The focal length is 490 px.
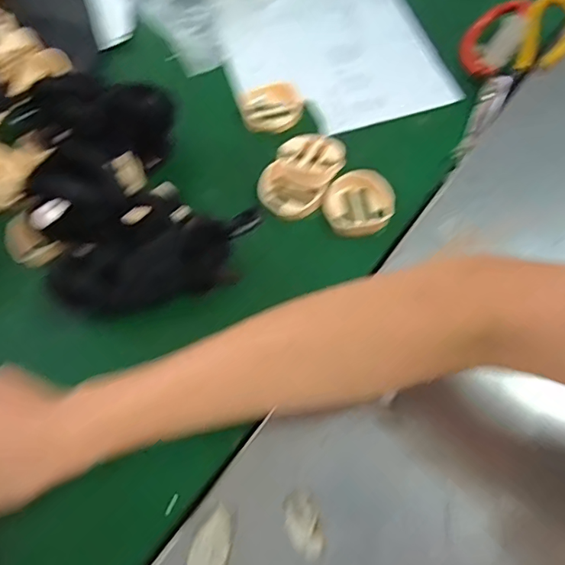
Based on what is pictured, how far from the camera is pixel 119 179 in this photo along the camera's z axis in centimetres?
42.6

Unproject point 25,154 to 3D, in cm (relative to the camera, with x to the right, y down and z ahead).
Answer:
(-24.0, -12.0, 45.4)

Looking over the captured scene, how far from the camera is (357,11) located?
21.40 inches

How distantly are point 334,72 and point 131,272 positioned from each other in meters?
0.314

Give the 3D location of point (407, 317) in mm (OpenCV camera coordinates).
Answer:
(67, 19, 262)

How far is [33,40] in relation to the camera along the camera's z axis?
501 mm

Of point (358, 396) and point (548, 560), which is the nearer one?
point (358, 396)

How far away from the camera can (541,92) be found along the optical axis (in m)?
0.459

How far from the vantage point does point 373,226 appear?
0.422 m

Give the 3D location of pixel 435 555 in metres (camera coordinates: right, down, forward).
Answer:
(0.115, 0.205, 0.365)

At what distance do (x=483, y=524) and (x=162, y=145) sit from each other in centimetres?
42.1

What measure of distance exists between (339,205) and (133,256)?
18.6 cm

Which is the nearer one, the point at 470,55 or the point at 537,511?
the point at 537,511

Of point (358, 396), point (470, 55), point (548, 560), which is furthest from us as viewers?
point (470, 55)

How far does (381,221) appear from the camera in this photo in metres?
0.421

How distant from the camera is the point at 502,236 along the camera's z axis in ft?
1.316

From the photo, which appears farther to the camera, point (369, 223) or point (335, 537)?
point (369, 223)

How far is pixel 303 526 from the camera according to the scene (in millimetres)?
317

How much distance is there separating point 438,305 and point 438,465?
18.6cm

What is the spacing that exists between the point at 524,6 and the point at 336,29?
0.193 metres

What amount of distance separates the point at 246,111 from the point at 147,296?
0.218 meters

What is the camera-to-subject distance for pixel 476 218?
0.408m

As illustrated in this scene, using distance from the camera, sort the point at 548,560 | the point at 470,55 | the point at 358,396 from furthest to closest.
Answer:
the point at 470,55 > the point at 548,560 > the point at 358,396
